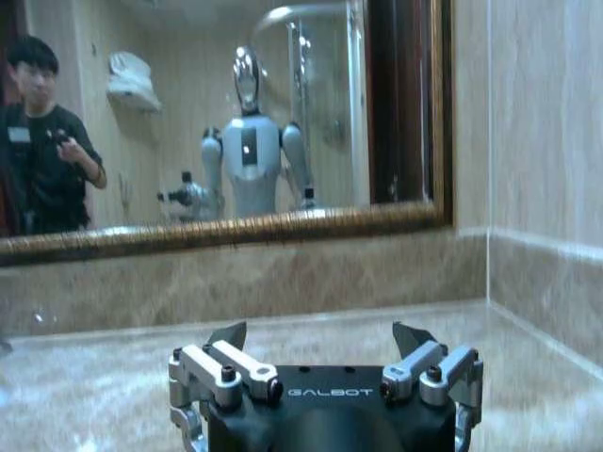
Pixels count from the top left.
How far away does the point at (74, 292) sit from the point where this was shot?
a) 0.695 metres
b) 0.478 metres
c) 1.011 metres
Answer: a) 0.695 metres
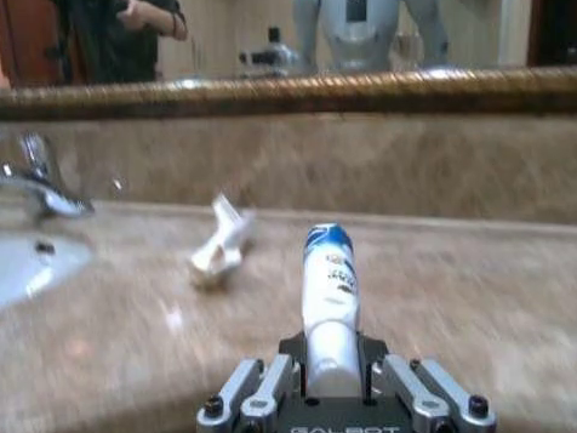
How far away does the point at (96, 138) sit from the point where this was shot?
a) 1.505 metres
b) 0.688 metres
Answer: b) 0.688 metres
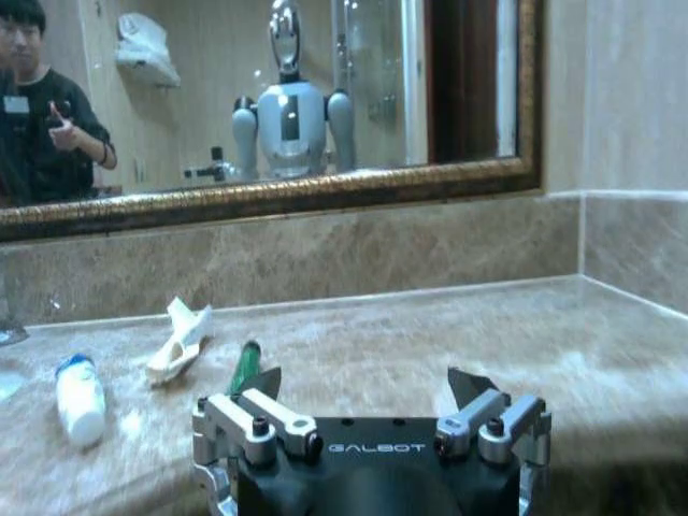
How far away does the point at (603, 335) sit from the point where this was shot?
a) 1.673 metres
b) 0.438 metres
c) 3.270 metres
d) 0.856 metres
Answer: b) 0.438 metres
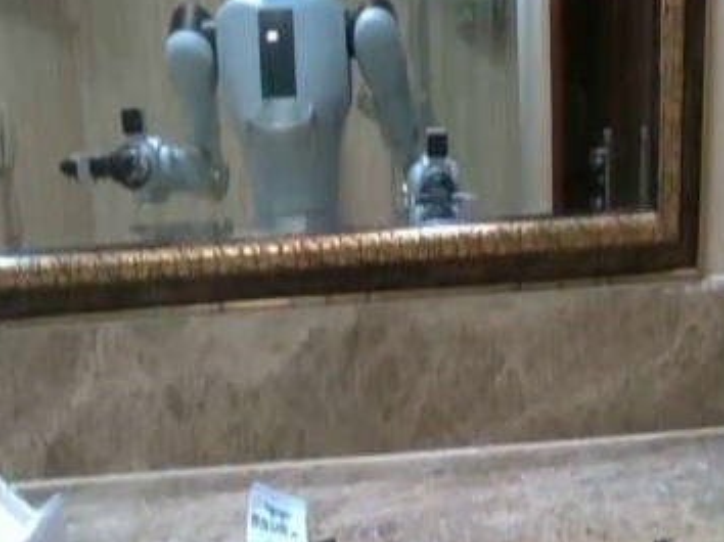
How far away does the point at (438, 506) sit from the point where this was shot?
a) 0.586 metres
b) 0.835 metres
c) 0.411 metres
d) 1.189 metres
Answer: a) 0.586 metres
